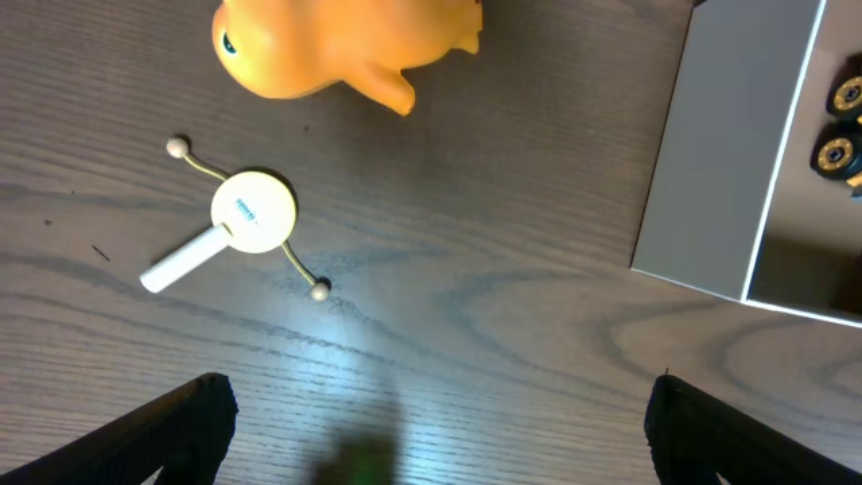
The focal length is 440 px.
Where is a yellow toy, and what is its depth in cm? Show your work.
Pixel: (298, 46)
Edges: (218, 57), (441, 57)
Span in the image = 441 - 218 = 223 px
Physical span: about 11.4 cm
Distance = focal length * physical span / span in the image = 440 * 11.4 / 223 = 22.5 cm
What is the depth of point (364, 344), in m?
0.295
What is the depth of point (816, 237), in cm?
32.4
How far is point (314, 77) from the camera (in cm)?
22.8
